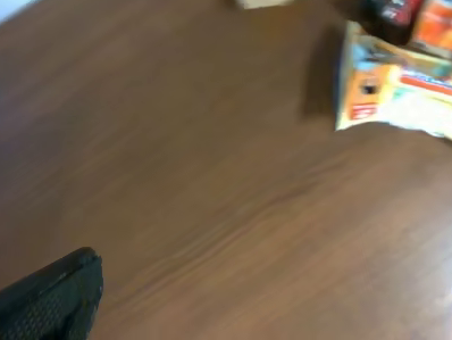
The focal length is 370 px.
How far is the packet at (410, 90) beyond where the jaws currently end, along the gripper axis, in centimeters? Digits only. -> 30.2
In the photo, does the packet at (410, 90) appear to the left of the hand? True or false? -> False
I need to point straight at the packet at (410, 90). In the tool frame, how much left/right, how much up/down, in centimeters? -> right: 13.8, down: 4.8
